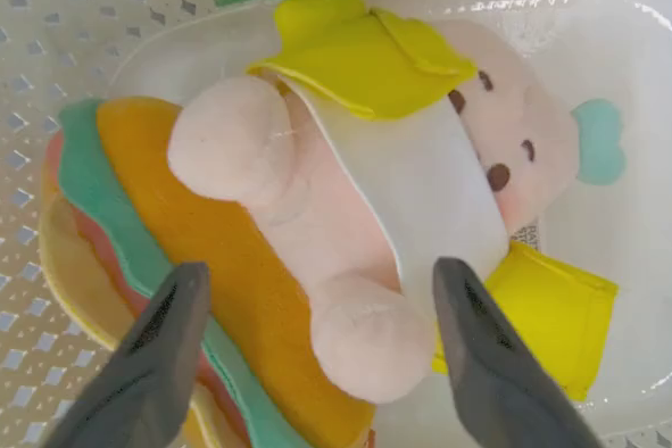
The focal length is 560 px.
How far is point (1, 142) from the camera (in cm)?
16.5
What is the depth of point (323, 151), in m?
0.154
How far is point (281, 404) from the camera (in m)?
0.160
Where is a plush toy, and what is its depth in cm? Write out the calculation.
Pixel: (389, 140)
Opposite edges: (351, 394), (436, 23)
Span in pixels = √((436 − 351)² + (394 − 23)²) = 381 px
True span ≈ 11.5 cm
Distance from the camera = focal length × true span ÷ span in pixels = 560 × 11.5 ÷ 381 = 16.9 cm
